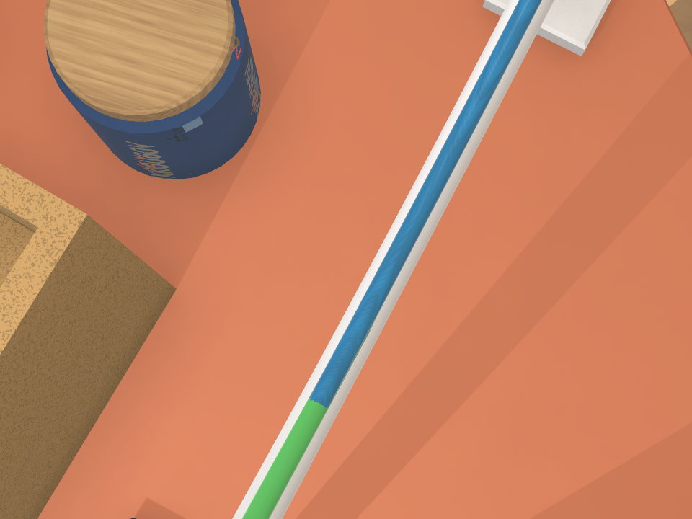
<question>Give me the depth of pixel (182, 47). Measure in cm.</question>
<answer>52.6 cm, roughly.</answer>
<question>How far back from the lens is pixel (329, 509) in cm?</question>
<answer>The camera is 62.4 cm from pixel (329, 509).</answer>
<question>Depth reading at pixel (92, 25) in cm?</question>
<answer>Around 52.8 cm.</answer>
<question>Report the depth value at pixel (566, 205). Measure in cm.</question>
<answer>Around 64.4 cm.</answer>
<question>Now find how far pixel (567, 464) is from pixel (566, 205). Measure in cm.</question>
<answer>Around 13.1 cm.</answer>
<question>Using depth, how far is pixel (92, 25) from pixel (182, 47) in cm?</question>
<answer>3.9 cm</answer>
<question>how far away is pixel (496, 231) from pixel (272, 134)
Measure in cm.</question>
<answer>Roughly 12.5 cm in a straight line.</answer>
